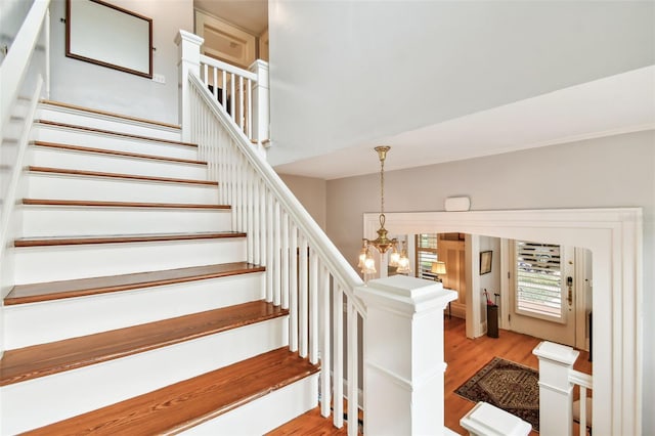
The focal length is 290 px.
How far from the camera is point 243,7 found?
4.45m

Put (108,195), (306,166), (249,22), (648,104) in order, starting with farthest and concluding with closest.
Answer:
(249,22) → (306,166) → (108,195) → (648,104)

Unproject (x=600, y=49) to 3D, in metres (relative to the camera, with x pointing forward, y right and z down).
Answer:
(1.09, 1.01, -0.62)

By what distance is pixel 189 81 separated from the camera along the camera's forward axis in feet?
8.58

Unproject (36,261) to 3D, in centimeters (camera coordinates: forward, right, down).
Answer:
(126, -124, 19)

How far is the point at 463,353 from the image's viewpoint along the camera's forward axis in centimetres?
473

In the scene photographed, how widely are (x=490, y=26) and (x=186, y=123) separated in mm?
2413

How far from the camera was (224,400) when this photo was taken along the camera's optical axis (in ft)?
3.47

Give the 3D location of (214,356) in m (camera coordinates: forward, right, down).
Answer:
(1.25, -0.48, 0.59)

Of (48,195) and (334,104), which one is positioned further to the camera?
(334,104)

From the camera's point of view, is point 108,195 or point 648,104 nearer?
point 648,104

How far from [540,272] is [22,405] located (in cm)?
641

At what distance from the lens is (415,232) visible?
2.98 meters

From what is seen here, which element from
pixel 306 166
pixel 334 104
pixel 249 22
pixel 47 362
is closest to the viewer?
pixel 47 362

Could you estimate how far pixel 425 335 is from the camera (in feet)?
2.86

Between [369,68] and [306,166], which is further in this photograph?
[306,166]

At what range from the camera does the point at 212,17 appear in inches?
179

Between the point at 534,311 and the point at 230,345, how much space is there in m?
5.81

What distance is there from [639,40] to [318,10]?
6.33ft

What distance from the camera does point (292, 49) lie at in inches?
99.5

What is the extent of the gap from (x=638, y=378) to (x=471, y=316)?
12.0 ft

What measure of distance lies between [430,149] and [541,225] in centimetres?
97

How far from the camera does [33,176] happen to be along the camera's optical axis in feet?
5.05
